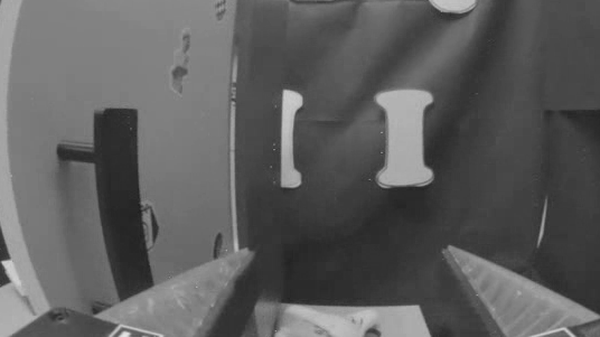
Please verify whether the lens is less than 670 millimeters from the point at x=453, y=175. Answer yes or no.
No
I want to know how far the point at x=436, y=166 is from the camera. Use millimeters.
The camera sees the point at x=436, y=166 at a depth of 917 millimeters.
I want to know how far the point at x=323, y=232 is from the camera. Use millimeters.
From the lens, the point at x=323, y=232 is about 1010 millimeters away.
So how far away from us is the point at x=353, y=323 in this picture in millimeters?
The depth of the point at x=353, y=323 is 700 millimeters.
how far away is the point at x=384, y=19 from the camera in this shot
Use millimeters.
Judging by eye, the point at x=384, y=19 is 873 millimeters from the camera.
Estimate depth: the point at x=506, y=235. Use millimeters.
Relative to the camera, the point at x=506, y=235 sits at a depth of 887 millimeters.
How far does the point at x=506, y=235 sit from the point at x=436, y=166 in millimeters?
Measured in 3D, the distance from the point at x=436, y=166 to the point at x=506, y=235 is 321 millimeters.
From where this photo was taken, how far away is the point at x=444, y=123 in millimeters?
From the lens, the point at x=444, y=123 is about 892 millimeters away.
